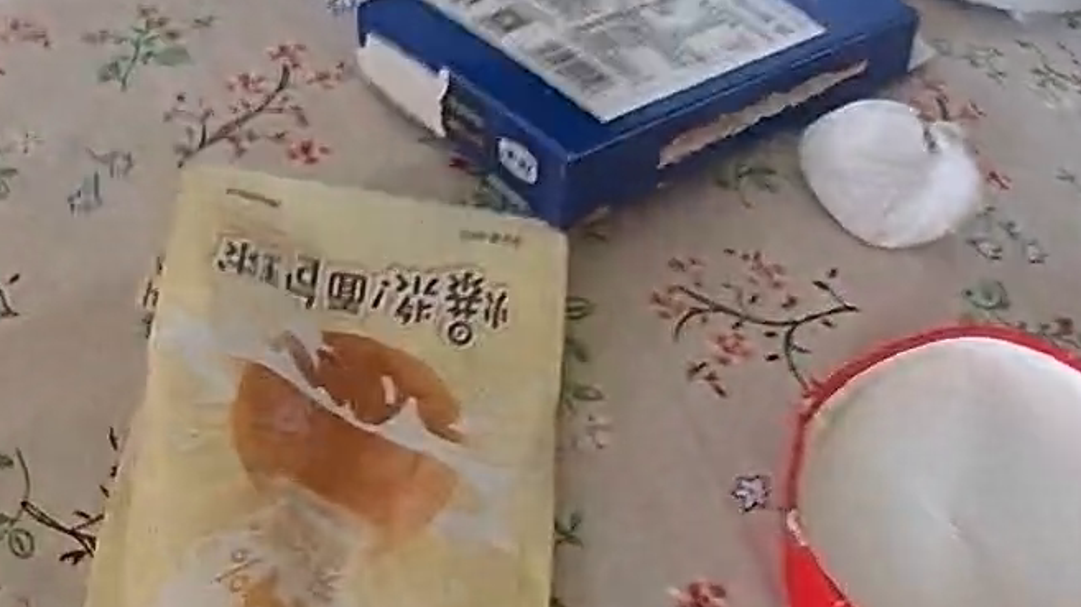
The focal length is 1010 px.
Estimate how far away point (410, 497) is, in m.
0.206
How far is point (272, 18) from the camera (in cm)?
29.9
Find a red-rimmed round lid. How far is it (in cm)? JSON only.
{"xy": [994, 556], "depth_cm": 21.0}
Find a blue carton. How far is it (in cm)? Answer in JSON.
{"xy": [640, 71], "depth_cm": 24.2}
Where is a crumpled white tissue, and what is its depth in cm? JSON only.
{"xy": [890, 170], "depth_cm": 24.0}
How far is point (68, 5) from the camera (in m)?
0.303
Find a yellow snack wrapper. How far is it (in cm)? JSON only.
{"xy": [336, 515], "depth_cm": 20.1}
